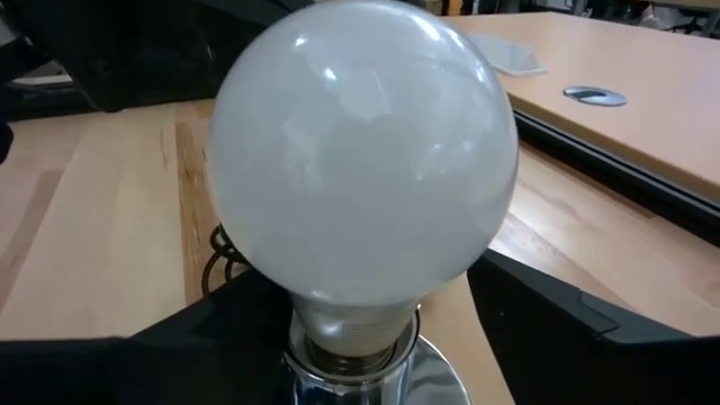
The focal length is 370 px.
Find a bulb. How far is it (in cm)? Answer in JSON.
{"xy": [363, 135], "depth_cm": 5.8}
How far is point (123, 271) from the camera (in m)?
0.221
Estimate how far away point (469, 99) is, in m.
0.064
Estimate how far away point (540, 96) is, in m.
0.479
